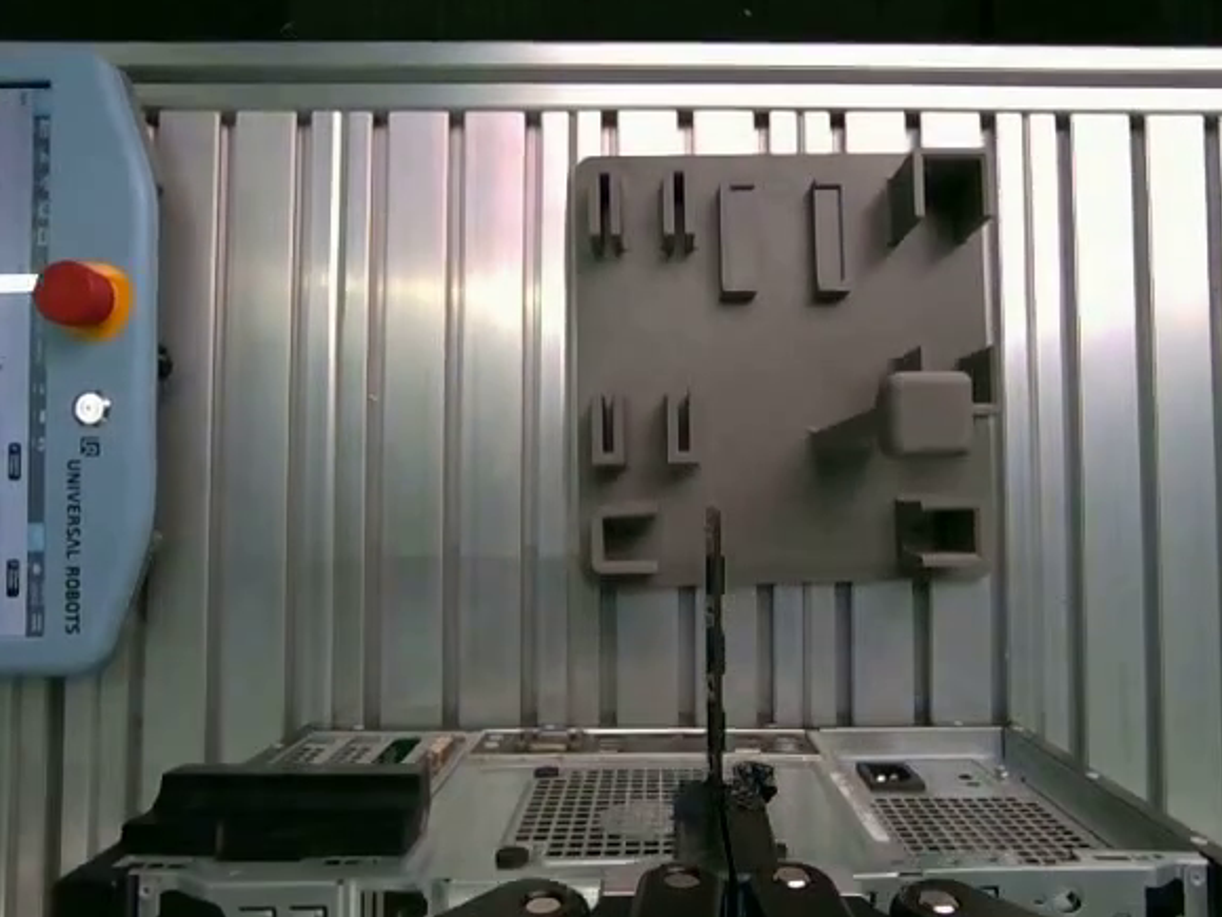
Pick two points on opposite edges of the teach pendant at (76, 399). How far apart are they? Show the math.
Physical size ≈ 29.0 cm
Edge pixels: (76, 49), (76, 673)
Size in the image = 673 − 49 = 624 px
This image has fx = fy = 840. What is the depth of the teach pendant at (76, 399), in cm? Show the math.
Depth = focal length × physical size ÷ size in the image = 840 × 29.0 ÷ 624 = 39.0 cm
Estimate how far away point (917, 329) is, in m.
0.422
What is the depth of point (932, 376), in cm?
28.3
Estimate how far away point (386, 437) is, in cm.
42.2
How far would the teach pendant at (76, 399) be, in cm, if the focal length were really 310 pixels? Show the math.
Depth = focal length × physical size ÷ size in the image = 310 × 29.0 ÷ 624 = 14.4 cm
